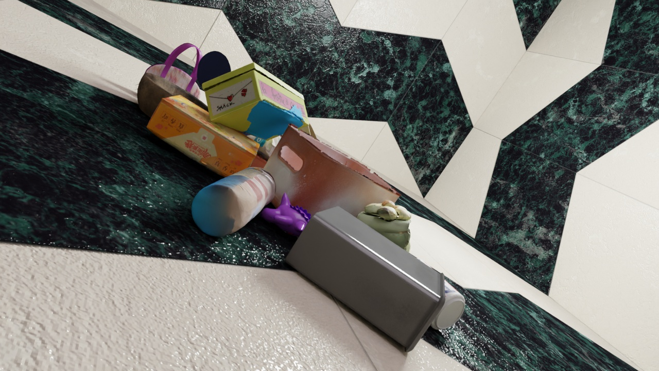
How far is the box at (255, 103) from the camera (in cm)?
96.6
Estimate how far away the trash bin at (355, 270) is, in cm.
75.2
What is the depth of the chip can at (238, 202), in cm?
73.1
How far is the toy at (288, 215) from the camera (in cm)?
83.4
